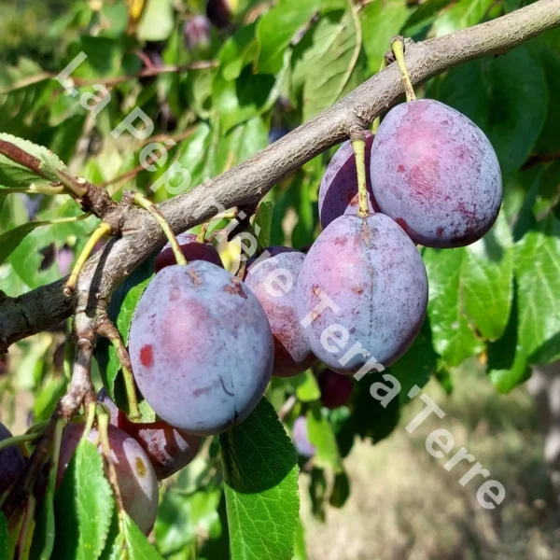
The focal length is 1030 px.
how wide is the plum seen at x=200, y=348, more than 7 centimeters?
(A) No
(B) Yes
A
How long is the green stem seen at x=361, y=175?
2.1 centimeters.
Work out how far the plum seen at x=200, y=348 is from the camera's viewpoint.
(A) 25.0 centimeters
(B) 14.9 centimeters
A
